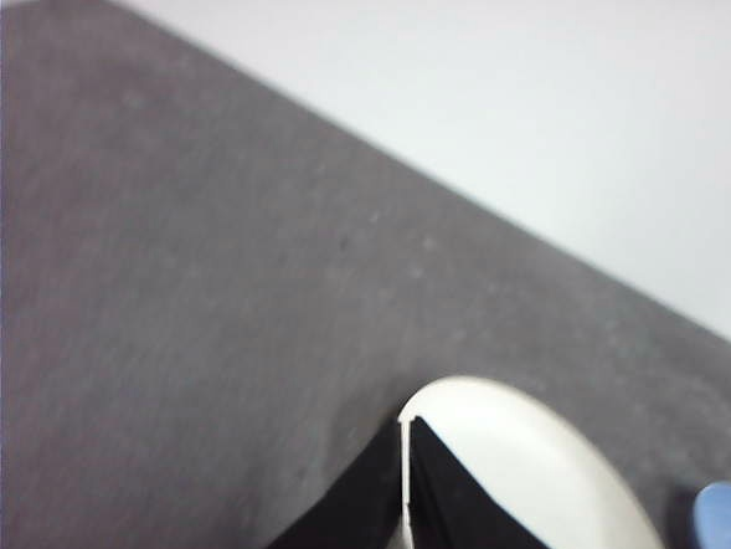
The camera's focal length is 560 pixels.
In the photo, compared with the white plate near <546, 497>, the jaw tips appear higher.
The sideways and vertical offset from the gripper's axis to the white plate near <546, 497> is 9 centimeters to the right and 19 centimeters down.
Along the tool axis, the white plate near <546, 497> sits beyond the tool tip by 21 centimeters.
